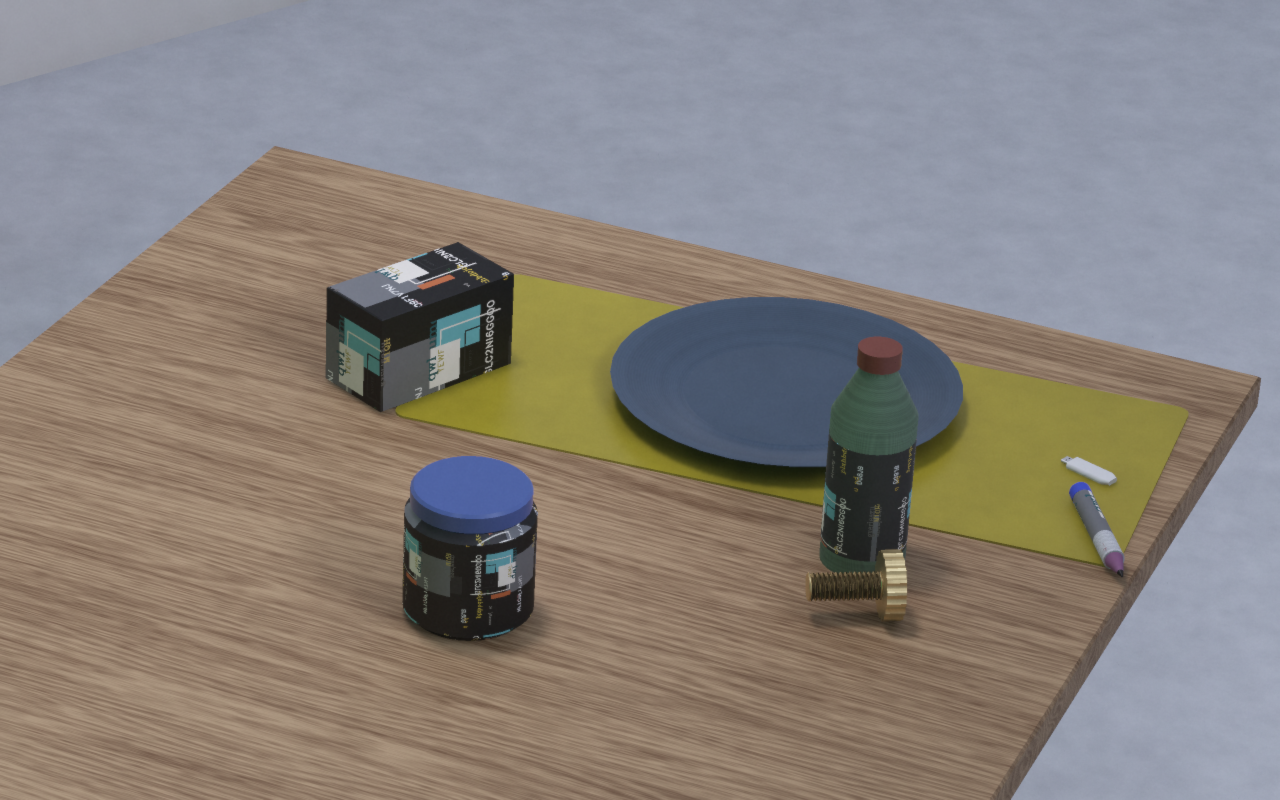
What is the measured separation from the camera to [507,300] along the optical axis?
296.9 cm

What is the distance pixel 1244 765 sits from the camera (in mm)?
4118

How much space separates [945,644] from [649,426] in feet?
1.04

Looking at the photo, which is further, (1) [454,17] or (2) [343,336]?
(1) [454,17]

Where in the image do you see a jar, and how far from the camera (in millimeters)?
[469,548], 2624 millimeters

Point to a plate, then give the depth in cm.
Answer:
(768, 376), 299.3 cm

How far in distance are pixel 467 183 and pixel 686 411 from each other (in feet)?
7.59

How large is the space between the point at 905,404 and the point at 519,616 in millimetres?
297

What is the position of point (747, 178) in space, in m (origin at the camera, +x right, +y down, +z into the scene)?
(0.141, -0.290, 5.271)

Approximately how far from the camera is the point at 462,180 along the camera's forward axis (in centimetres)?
522.5

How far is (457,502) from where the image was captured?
2.63 metres

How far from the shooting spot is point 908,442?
8.912ft

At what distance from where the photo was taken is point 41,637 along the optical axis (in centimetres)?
264.4

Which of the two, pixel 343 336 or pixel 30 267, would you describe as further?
pixel 30 267

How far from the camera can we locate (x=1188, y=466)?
2917 mm

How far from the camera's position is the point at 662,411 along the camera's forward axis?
9.587 feet

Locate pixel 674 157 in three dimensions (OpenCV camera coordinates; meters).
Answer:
(0.045, -0.320, 5.316)

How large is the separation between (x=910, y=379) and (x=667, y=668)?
1.412 feet

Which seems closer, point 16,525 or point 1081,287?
point 16,525
